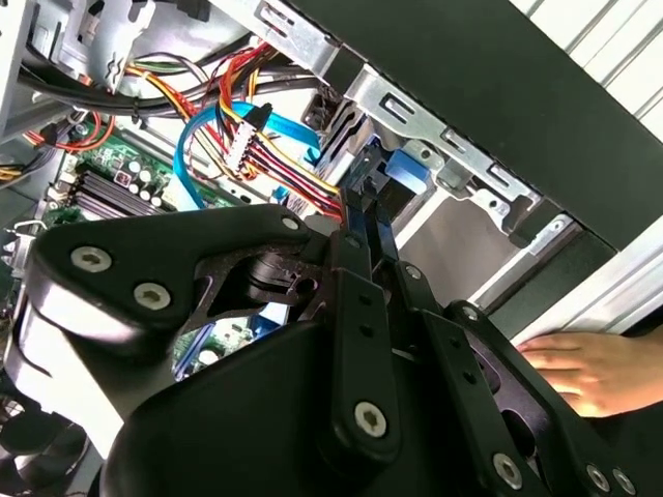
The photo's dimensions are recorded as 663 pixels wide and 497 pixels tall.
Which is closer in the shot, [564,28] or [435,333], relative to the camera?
[435,333]

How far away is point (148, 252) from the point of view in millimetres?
78

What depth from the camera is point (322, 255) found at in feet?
0.383

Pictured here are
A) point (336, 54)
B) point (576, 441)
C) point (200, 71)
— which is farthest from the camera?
point (200, 71)

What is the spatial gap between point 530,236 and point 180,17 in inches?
9.86

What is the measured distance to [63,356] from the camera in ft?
0.226

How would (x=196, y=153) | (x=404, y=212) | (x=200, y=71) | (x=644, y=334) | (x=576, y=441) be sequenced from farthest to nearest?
(x=644, y=334) → (x=196, y=153) → (x=200, y=71) → (x=404, y=212) → (x=576, y=441)

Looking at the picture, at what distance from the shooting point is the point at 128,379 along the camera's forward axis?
0.225 ft

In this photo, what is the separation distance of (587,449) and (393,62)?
0.366 feet

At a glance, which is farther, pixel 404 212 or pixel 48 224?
pixel 48 224

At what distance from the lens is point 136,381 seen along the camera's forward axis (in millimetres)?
69

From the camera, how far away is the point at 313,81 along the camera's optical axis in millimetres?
221

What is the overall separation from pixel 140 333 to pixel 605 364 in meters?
0.441

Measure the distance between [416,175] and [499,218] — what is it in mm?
42

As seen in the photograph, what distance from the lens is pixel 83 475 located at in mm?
323

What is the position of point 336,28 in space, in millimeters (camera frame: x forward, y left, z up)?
(119, -2, 64)

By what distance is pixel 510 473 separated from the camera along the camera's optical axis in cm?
6.6

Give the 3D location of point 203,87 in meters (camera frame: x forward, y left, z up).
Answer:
(0.234, 0.073, 0.091)

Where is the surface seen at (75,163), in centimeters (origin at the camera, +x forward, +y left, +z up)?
(30.0, 18.9, 6.2)

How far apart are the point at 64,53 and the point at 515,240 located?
249 mm

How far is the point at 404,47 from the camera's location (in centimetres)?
12.2

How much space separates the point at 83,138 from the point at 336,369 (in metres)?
0.301

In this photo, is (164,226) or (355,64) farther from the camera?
(355,64)
